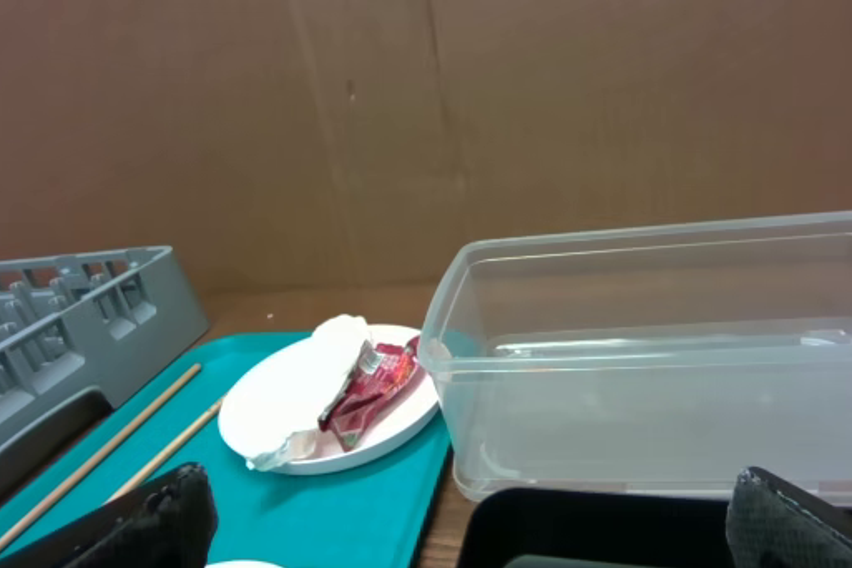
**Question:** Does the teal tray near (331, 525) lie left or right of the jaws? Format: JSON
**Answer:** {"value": "left"}

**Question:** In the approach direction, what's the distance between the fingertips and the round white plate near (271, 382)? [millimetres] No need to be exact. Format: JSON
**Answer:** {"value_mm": 313}

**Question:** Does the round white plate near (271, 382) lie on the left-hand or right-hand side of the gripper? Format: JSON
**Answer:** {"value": "left"}

